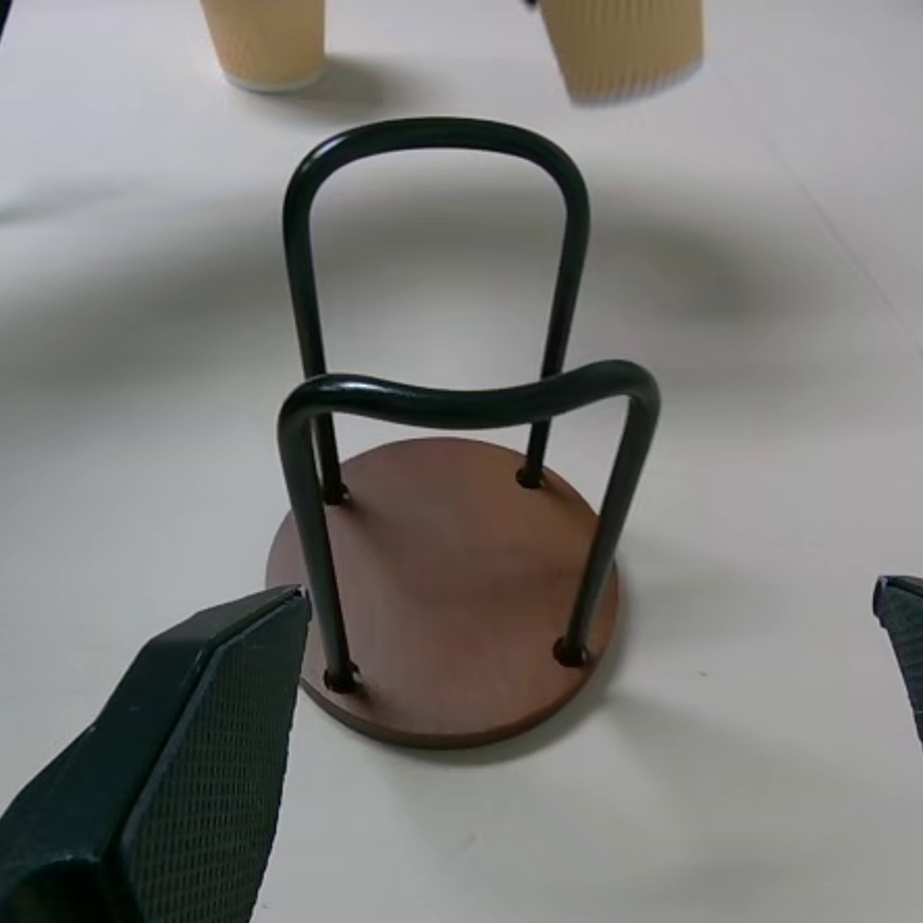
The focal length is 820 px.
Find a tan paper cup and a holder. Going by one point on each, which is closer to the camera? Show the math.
Tan paper cup: at (269, 40), depth: about 40.4 cm
Holder: at (439, 549), depth: about 24.6 cm
Comparison: 24.6 < 40.4
Answer: holder
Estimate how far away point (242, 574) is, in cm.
24.6
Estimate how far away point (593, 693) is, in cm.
23.1
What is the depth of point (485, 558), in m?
0.246
